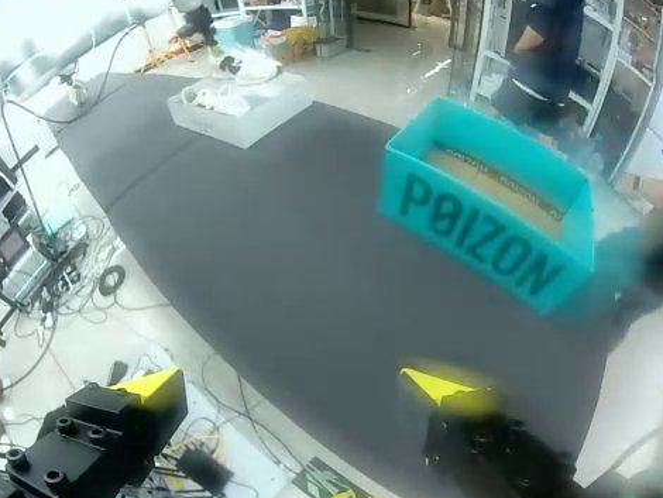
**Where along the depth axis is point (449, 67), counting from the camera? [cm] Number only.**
308.1

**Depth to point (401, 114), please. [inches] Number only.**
90.1

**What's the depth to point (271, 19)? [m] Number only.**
3.241

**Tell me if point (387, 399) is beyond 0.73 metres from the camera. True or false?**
False.

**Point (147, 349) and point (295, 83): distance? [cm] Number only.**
129.3

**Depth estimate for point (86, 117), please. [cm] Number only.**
109.4

